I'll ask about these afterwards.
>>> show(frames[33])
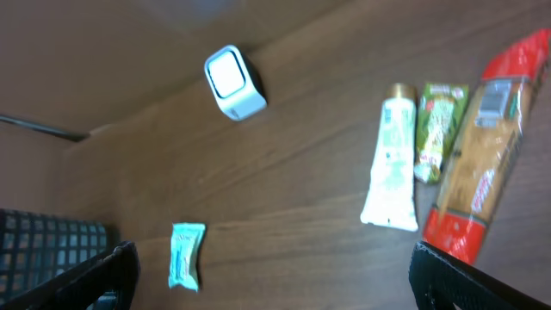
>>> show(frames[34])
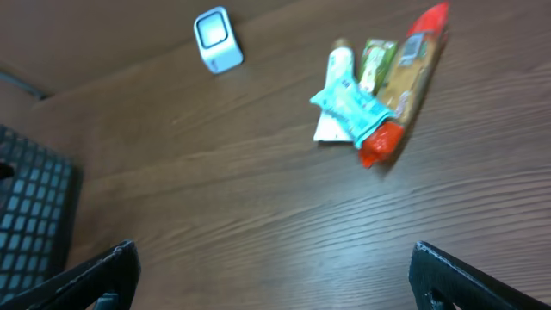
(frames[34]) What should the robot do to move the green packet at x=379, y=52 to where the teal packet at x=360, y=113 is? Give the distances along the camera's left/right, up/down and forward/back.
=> Left: 2.0 inches, down: 4.6 inches, back: 1.8 inches.
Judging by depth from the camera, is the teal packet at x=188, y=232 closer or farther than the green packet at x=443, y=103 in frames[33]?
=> Farther.
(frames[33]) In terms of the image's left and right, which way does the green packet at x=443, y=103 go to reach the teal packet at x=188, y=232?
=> Left.
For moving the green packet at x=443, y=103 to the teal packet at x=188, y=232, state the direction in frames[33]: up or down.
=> Down.
